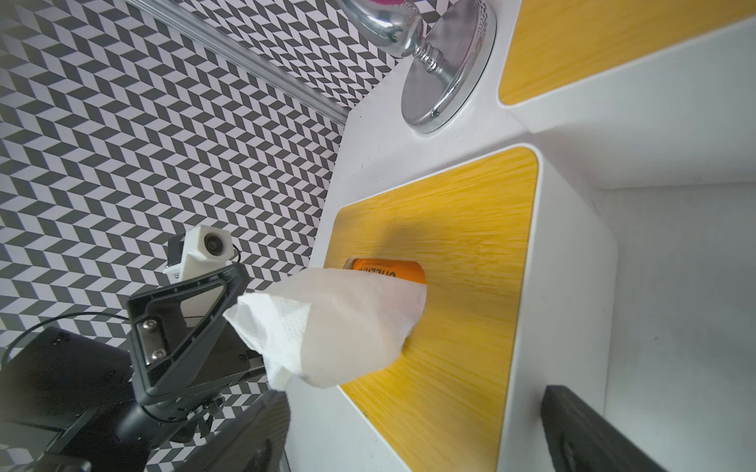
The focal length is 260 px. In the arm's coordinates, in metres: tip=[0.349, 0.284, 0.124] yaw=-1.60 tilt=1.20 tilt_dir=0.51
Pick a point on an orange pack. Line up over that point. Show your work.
Orange pack: at (405, 269)
Where the gripper would land: (437, 395)
Offset right in the picture ≈ -0.020 m
Offset up in the picture ≈ 0.057 m
Picture right, in the arm's axes = (cos(yaw), sin(yaw)) = (cos(-1.60), sin(-1.60)) = (-0.029, -1.000)
Picture up, in the arm's axes = (-sin(yaw), cos(yaw)) = (1.000, -0.029)
Move = offset right × picture right + offset up × picture up = -0.020 × (-0.029, -1.000) + 0.057 × (1.000, -0.029) = (0.058, 0.018) m
Target = tip + move = (0.349, 0.284) + (0.058, 0.018) = (0.407, 0.302) m
Length of the move = √(0.058² + 0.018²) = 0.061 m
Lined up to begin with (within 0.02 m)? 0.061 ≥ 0.02, so no
